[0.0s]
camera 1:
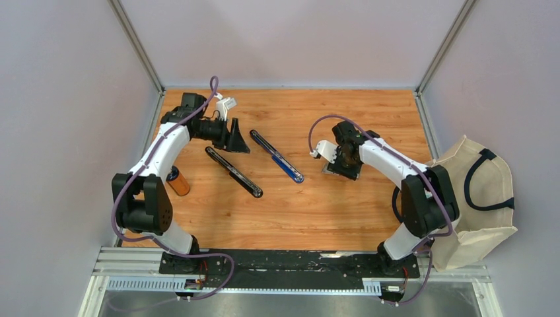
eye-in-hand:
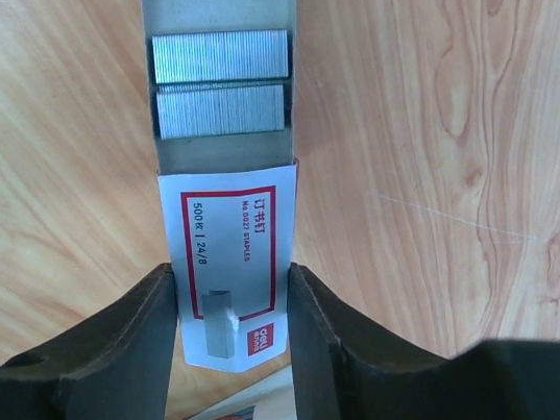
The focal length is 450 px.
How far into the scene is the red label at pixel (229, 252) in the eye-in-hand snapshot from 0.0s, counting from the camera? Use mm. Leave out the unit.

128

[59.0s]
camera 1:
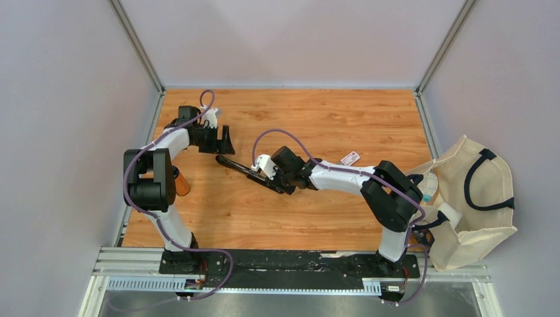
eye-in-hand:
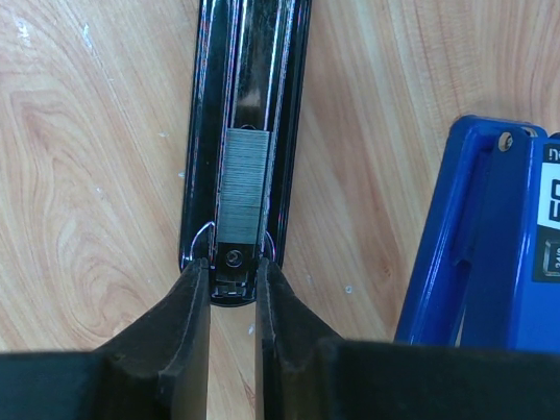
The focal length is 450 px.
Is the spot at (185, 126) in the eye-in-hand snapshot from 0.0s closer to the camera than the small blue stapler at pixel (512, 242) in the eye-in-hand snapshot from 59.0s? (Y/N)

Y

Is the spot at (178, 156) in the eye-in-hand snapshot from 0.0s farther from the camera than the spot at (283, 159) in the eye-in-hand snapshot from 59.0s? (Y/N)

N

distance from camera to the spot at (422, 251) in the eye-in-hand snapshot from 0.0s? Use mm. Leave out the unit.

255

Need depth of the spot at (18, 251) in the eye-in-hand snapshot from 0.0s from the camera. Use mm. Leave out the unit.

176

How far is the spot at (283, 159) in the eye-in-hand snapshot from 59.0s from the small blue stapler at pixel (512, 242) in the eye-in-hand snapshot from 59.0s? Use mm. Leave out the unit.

71

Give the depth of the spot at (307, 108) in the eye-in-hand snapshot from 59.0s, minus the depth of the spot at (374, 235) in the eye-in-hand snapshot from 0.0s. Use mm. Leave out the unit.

-82

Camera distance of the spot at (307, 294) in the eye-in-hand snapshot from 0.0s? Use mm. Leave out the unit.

110

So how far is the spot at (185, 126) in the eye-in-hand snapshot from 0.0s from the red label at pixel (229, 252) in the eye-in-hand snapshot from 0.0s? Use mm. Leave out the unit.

38

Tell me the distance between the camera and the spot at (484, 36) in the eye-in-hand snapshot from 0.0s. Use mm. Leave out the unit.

174

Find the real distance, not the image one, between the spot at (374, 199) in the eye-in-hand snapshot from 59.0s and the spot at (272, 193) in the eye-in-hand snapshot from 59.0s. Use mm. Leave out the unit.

45

